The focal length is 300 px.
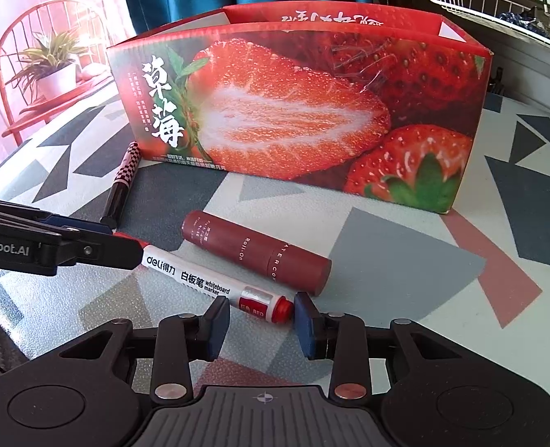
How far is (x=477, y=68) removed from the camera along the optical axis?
128 mm

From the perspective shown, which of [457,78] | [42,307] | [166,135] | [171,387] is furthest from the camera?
[166,135]

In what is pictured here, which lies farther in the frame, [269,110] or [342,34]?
[269,110]

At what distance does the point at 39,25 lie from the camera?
1.832 feet

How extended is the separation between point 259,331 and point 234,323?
0.014 meters

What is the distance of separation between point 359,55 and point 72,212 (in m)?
0.276

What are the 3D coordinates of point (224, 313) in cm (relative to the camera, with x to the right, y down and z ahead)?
(-2.0, 3.6, 11.7)

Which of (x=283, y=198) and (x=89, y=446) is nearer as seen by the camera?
(x=89, y=446)

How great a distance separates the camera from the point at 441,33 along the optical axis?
10.17 inches

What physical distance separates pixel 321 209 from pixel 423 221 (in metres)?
0.078

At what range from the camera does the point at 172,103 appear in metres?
0.231

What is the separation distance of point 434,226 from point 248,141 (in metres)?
0.154

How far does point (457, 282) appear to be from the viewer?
0.167m

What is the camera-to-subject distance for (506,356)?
12.6cm

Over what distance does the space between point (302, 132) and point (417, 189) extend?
9.3 centimetres

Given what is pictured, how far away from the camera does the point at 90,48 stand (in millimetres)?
719

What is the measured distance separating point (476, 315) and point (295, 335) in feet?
0.364

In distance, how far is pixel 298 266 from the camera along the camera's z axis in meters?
0.163

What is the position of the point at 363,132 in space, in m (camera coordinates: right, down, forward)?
(0.059, -0.060, 0.190)

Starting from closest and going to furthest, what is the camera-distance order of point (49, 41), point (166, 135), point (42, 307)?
point (42, 307) → point (166, 135) → point (49, 41)

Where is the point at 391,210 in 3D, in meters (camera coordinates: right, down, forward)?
(0.087, -0.010, 0.217)

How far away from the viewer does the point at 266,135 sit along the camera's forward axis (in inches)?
8.72

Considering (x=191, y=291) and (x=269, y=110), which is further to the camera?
(x=269, y=110)
